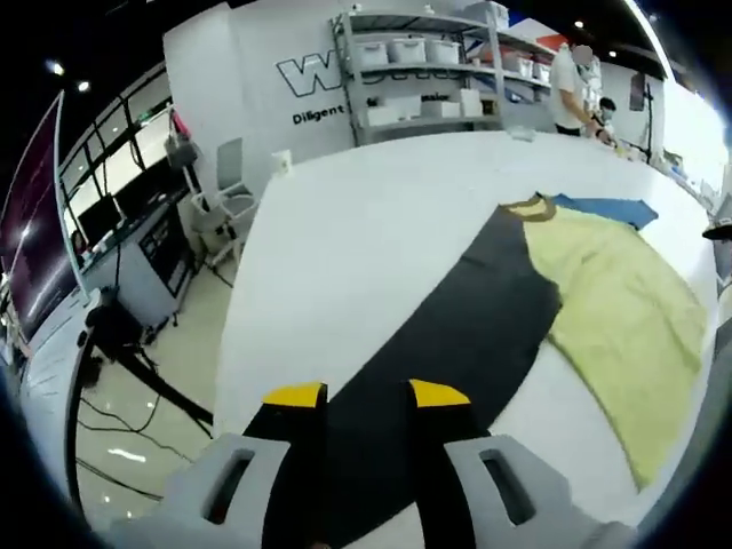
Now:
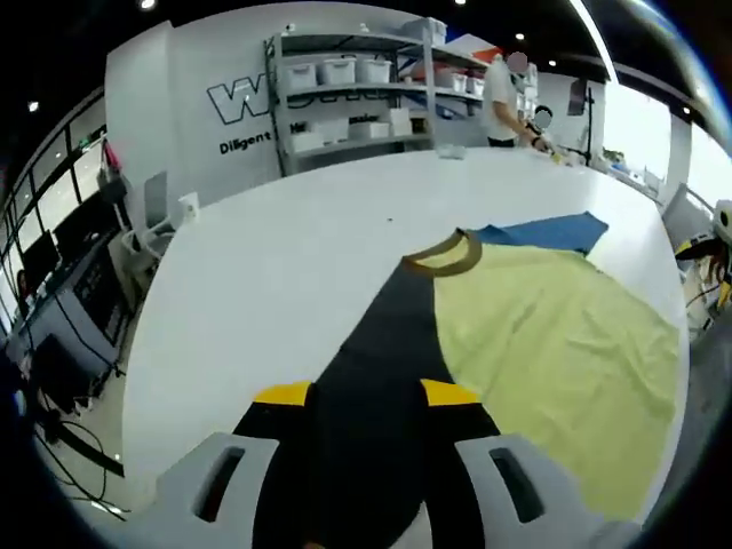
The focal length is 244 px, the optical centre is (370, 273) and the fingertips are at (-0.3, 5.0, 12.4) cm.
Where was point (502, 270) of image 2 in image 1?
[572, 225]
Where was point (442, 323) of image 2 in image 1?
[531, 249]
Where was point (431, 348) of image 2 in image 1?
[525, 264]
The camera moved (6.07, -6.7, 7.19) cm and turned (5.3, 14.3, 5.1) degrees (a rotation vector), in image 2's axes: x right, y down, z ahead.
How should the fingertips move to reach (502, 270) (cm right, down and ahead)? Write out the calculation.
Match in image 1: (572, 225)
Lens distortion: too large to triangulate
Depth by eye ≈ 28.2 cm
Right of the camera ≈ 17.0 cm
Down from the camera ≈ -0.4 cm
From the fingertips = (right, down, depth) − fingertips = (17.0, -0.4, 28.2) − (-0.3, 5.0, 12.4) = (17.3, -5.4, 15.8) cm
Would the fingertips close on that exact spot? no
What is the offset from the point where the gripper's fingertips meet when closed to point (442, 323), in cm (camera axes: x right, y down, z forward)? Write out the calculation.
Match in image 1: (531, 249)
Lens distortion: too large to triangulate
Depth by eye ≈ 22.7 cm
Right of the camera ≈ 6.9 cm
Down from the camera ≈ 4.8 cm
From the fingertips = (right, down, depth) − fingertips = (6.9, 4.8, 22.7) − (-0.3, 5.0, 12.4) = (7.2, -0.2, 10.3) cm
Would the fingertips close on that exact spot? no
